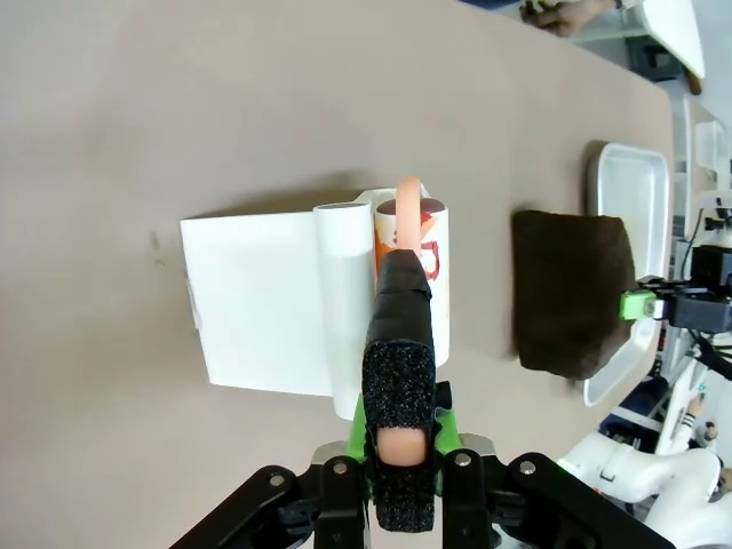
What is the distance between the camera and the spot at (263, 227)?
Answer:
About 8.0 in from the camera.
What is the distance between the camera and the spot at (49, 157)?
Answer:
About 6.6 in from the camera.
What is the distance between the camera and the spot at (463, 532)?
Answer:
About 3.1 in from the camera.
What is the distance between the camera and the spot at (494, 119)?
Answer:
About 13.4 in from the camera.
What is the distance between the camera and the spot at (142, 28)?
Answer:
About 7.0 in from the camera.
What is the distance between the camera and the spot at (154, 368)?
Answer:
About 8.8 in from the camera.
